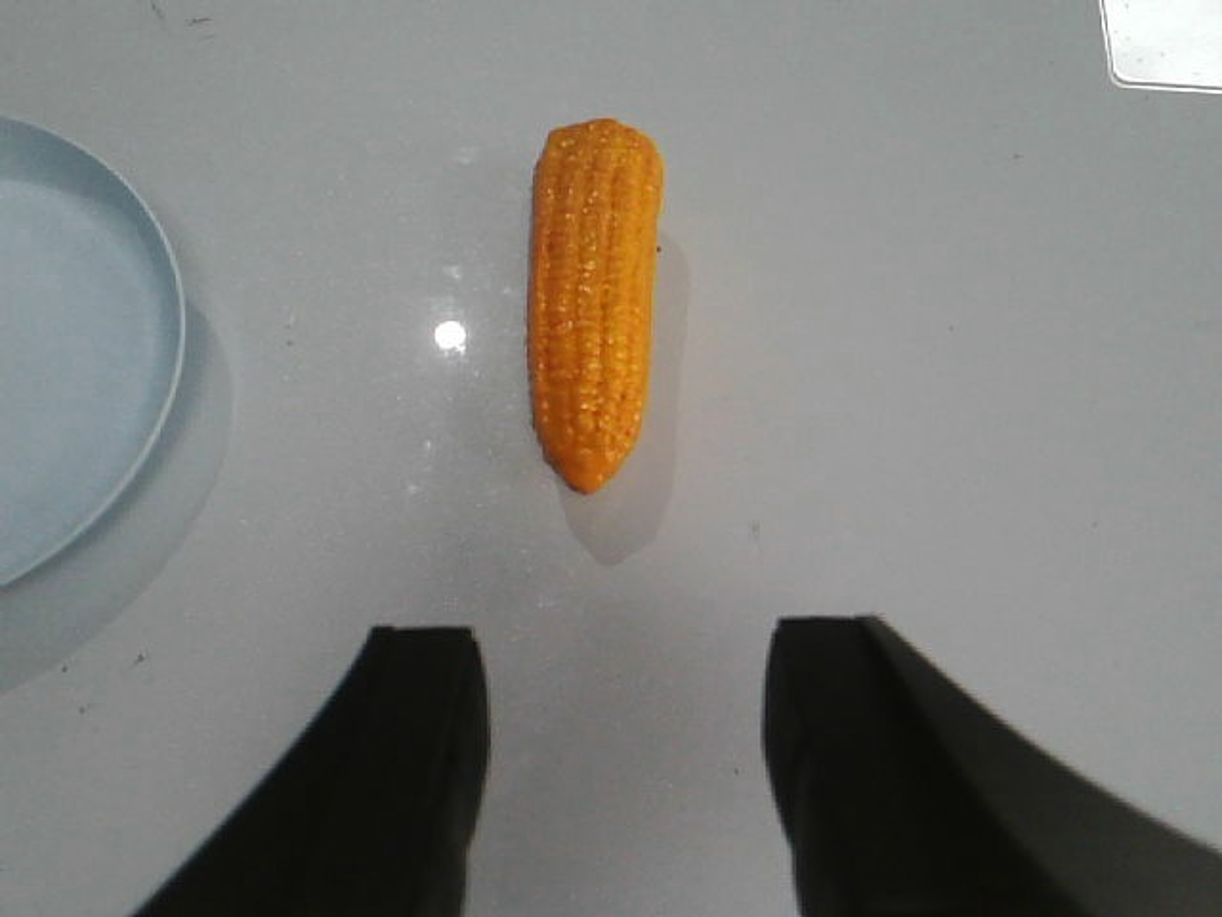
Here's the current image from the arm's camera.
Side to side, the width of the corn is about 4 cm.
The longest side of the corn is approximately 13 cm.
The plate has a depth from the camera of 36 cm.
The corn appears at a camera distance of 32 cm.
